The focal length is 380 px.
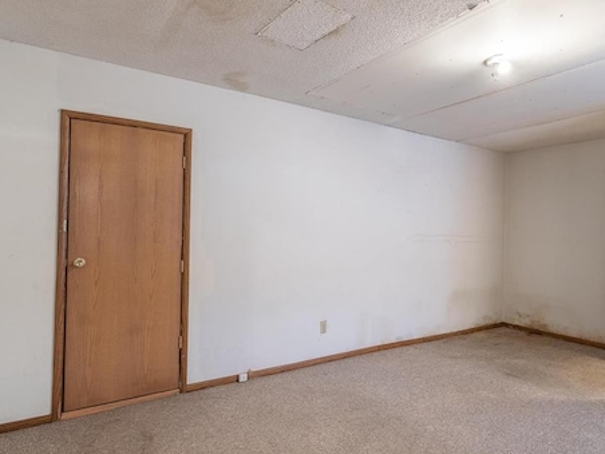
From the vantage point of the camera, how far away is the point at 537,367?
370 cm

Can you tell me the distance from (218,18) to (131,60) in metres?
0.94

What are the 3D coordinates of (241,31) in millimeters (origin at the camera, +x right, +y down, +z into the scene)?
(-362, -1167, 2250)

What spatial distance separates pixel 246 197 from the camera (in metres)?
3.32

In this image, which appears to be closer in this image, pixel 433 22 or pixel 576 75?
pixel 433 22

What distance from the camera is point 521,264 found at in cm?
528

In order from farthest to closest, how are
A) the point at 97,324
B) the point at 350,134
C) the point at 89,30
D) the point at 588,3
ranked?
the point at 350,134
the point at 97,324
the point at 89,30
the point at 588,3

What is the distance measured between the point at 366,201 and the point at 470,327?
244 cm

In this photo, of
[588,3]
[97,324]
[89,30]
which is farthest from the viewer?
[97,324]

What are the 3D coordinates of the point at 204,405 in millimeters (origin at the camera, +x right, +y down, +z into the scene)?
(-718, 1300, 2808)

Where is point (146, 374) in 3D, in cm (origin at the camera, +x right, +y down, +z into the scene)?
(-117, 110, 288)

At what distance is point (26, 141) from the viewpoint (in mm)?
2481

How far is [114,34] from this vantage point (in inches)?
91.4

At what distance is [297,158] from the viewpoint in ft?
11.8

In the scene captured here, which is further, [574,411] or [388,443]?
[574,411]

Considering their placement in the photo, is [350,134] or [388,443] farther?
[350,134]

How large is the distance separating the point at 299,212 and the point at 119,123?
166 cm

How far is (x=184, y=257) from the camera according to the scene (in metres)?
3.02

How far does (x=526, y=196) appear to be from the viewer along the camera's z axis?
5233 mm

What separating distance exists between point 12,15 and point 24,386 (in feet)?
7.34

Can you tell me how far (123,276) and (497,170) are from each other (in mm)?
4984

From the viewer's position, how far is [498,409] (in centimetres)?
279

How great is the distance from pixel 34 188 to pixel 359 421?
265cm
